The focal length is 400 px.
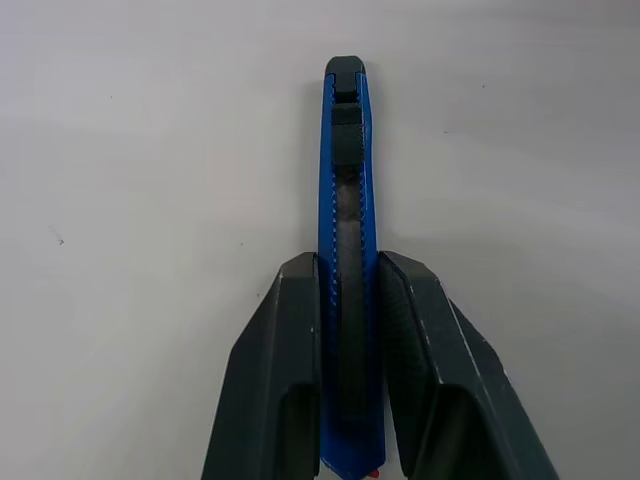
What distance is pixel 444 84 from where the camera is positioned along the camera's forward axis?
119 millimetres

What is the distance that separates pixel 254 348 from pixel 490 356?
3.9 centimetres

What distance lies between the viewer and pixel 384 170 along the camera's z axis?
11.3 cm

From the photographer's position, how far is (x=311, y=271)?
80 mm

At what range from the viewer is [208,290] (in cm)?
10.2

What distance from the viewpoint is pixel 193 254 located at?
0.106 m

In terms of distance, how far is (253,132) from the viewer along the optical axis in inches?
4.68

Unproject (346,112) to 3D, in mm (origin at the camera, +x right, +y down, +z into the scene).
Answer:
(8, -35, 106)

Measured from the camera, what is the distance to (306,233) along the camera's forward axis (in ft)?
0.354

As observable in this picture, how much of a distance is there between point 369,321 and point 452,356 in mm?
26

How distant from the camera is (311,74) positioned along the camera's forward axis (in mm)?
124

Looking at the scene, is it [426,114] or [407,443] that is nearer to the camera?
[407,443]

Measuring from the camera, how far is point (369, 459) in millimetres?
78

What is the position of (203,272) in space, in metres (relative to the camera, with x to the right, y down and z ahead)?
(-0.030, 0.008, 0.104)

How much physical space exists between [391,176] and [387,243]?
0.020 m

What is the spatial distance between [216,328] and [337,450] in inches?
1.63

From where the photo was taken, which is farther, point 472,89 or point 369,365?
point 472,89

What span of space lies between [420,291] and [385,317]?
0.044ft

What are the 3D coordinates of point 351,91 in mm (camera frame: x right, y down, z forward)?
(9, -42, 109)
